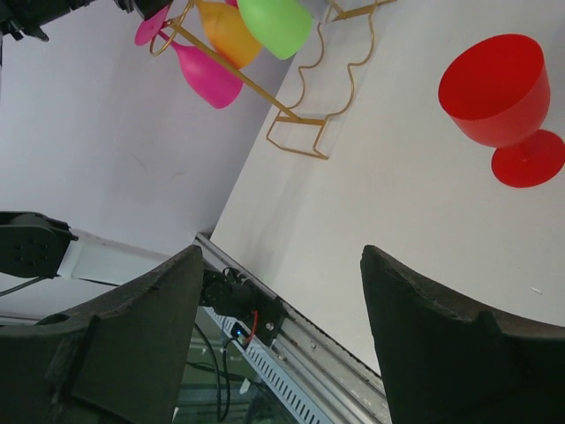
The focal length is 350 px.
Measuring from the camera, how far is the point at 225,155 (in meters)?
0.895

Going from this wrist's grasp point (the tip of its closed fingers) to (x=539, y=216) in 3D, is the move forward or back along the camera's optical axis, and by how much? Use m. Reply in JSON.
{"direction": "forward", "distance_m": 0.229}

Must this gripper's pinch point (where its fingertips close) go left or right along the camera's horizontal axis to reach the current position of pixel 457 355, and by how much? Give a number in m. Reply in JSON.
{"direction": "right", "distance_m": 0.036}

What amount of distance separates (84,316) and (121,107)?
0.761 meters

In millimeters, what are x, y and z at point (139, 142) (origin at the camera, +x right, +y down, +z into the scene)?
(-328, -155, 770)

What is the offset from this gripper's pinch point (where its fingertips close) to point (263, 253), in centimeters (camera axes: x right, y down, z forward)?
(-4.2, 6.6, 55.0)

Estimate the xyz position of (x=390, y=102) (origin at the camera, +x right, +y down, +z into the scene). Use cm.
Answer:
(18.0, -18.8, 58.9)

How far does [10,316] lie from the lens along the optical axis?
747 mm

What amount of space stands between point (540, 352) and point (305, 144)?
0.689 m

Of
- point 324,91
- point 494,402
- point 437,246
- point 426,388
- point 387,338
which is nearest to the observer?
point 494,402

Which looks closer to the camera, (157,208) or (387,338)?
(387,338)

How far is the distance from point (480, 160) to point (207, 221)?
0.671m

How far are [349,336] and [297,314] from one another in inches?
4.34

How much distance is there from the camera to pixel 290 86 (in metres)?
0.828

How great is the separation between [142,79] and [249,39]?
279 mm

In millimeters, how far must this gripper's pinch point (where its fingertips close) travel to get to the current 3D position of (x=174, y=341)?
58

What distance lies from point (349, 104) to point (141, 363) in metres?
0.643

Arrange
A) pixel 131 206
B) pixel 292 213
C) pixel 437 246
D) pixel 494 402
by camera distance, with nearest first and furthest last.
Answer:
pixel 494 402 < pixel 437 246 < pixel 292 213 < pixel 131 206

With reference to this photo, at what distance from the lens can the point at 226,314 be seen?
60.5cm

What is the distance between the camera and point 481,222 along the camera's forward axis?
420 mm

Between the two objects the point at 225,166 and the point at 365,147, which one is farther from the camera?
the point at 225,166

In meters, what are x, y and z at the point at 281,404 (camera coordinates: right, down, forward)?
(-0.007, 0.311, 0.554)

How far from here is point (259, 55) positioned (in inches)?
34.18

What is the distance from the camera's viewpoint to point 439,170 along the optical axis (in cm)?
48.3

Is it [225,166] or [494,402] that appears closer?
[494,402]

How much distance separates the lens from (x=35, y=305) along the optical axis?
2.519 ft

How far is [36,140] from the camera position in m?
0.665
